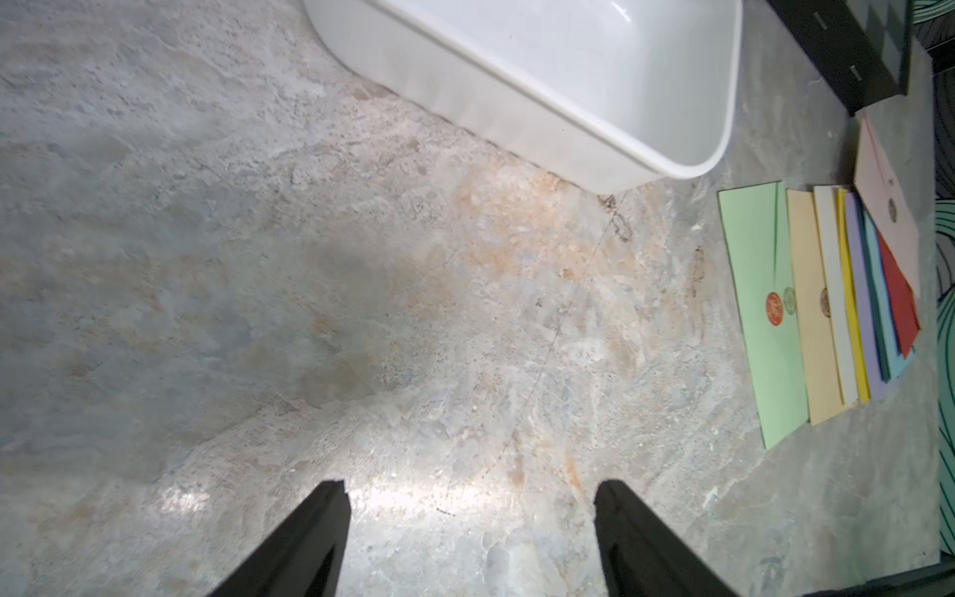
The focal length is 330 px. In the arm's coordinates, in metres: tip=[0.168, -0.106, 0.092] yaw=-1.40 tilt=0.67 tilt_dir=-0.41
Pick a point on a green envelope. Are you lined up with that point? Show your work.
Green envelope: pixel (754, 210)
Going straight down, the gripper lands at: (405, 420)
Offset right in the image ≈ 0.320 m
Offset up in the image ≈ 0.147 m
Image right, in the arm's axes = (cos(yaw), sin(yaw)) = (cos(-1.40), sin(-1.40)) = (0.170, -0.985)
Image up, in the arm's axes = (-sin(yaw), cos(yaw)) = (0.985, 0.170)
Move = offset right * image right + offset up * image up = 0.320 * (0.170, -0.985) + 0.147 * (0.985, 0.170) = (0.199, -0.290) m
New position = tip + move = (0.168, -0.106) + (0.199, -0.290) = (0.367, -0.396) m
Length of the move = sqrt(0.199^2 + (-0.290)^2) = 0.352 m
Lined up (within 0.02 m)? 0.352 >= 0.02, so no
